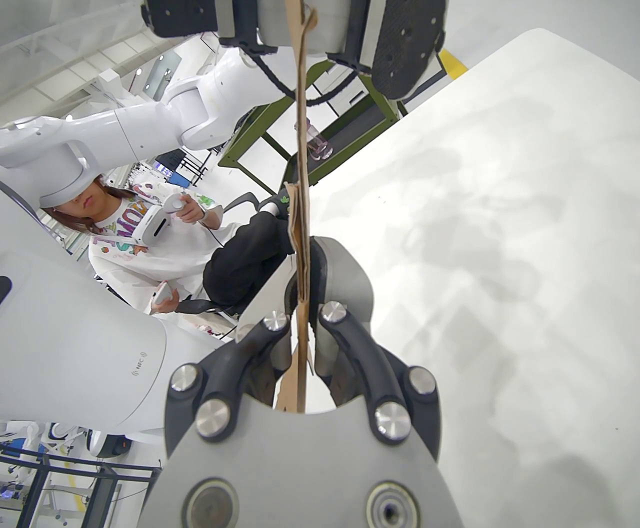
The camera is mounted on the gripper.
- how far away is the surface at (558, 372) from the camera in this shot
Say it as you would aloud.
- eighteen centimetres
- Estimate the depth separation of the surface at (357, 158) relative to the surface at (453, 373). Say it as you would aloud.
- thirty-four centimetres
- Tell me the depth offset from the surface at (374, 144) to the surface at (150, 59). Say it as you would aloud.
- four hundred sixteen centimetres
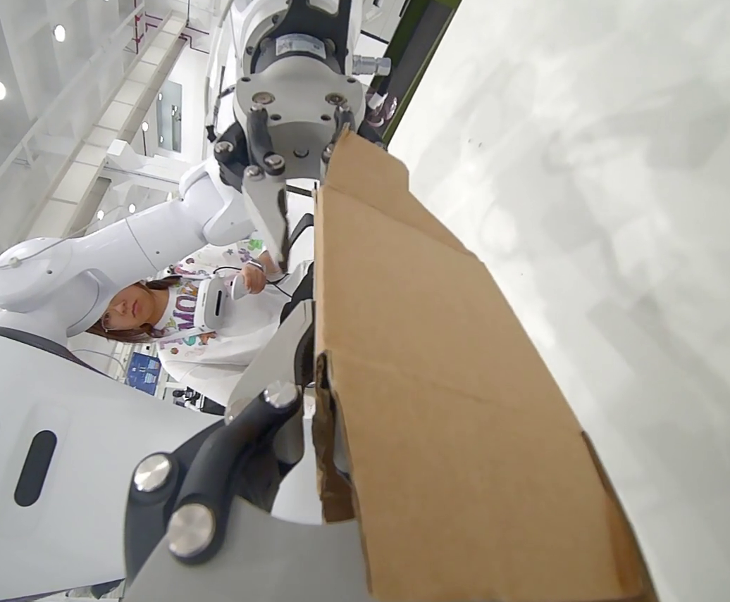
- how far away is the surface at (113, 191) from the camera in this shot
Say it as you would aloud.
- four hundred seventy-five centimetres
- Estimate the depth separation of the surface at (398, 254) relative to the surface at (342, 305). Say it as you would aloud.
- three centimetres
- Tell me the depth offset from the surface at (461, 289) to the surface at (15, 193). Say it as you would aloud.
- three hundred sixty centimetres
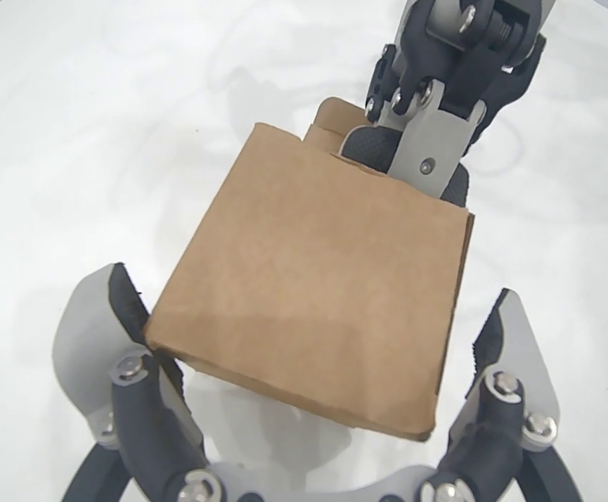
- how far away is the surface at (315, 183) from the camera in this shot
Say it as you would aloud.
- eleven centimetres
- Estimate the depth separation of the surface at (46, 176) relative to the surface at (91, 345). Say it as you would aloud.
- ten centimetres
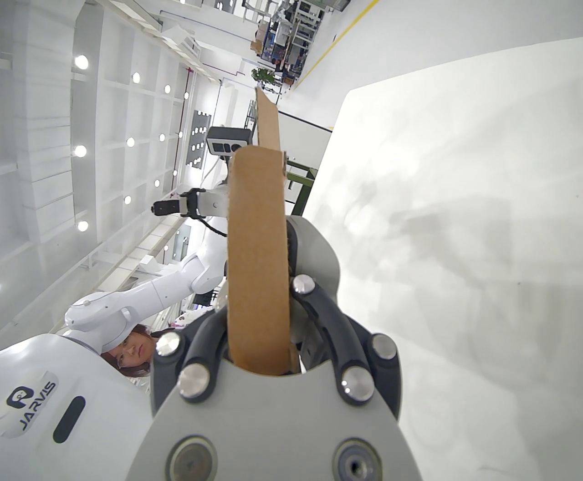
- how far away is the surface at (138, 98) from the camera in this shot
Say it as you would aloud.
- four hundred seventy-one centimetres
- Estimate the depth separation of the surface at (185, 51) relative to the surface at (515, 319). Say it as you would aloud.
- four hundred fifty-two centimetres
